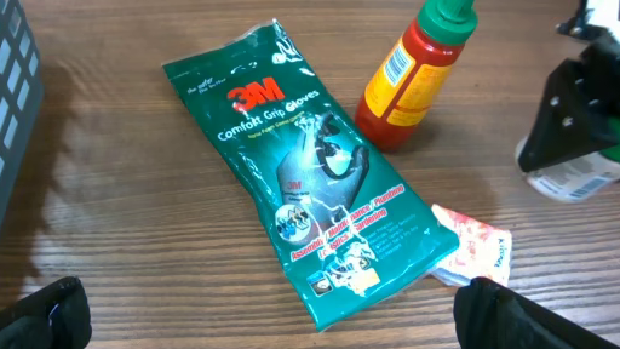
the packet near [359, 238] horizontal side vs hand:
right
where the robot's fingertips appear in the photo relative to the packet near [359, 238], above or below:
below
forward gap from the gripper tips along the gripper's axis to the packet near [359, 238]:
0.19 meters
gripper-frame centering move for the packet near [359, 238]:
0.07 meters to the right, then 0.13 meters down
